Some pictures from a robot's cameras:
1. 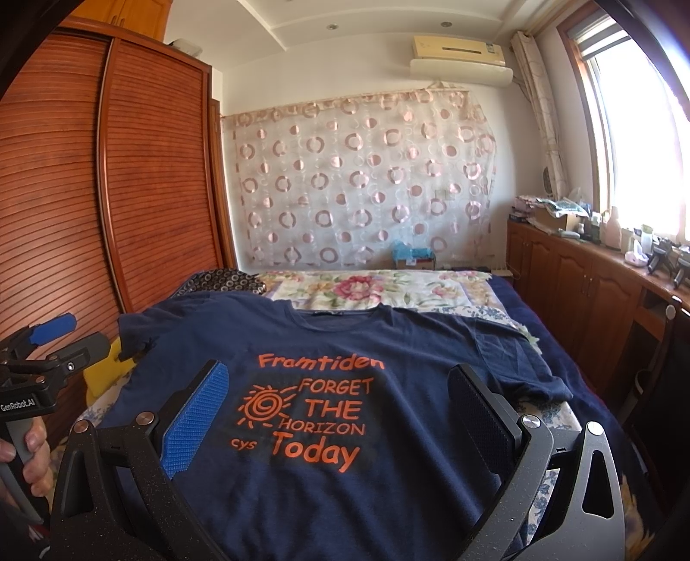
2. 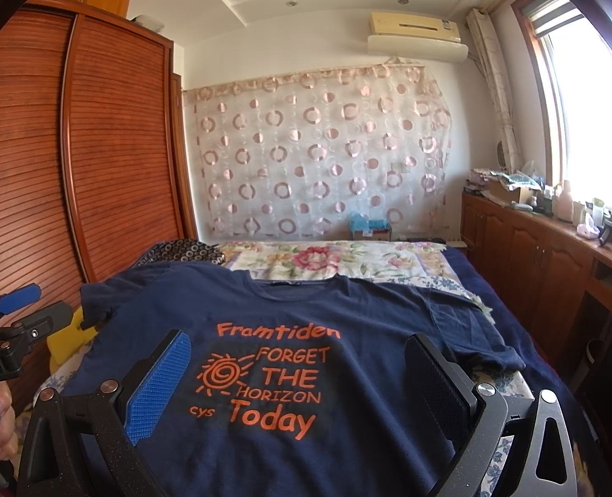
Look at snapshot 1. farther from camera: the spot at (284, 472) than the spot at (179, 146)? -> no
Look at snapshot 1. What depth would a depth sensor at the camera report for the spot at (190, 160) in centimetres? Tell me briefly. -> Maybe 105.0 centimeters.
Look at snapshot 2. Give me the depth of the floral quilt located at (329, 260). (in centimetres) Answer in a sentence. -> It's roughly 128.6 centimeters from the lens.
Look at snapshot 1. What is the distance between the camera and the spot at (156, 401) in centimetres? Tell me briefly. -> Looks like 28.2 centimeters.
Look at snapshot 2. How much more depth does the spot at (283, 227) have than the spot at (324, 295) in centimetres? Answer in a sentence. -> The spot at (283, 227) is 179.1 centimeters farther back.
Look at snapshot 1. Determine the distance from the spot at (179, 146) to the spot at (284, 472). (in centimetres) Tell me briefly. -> Around 131.7 centimeters, point to point.
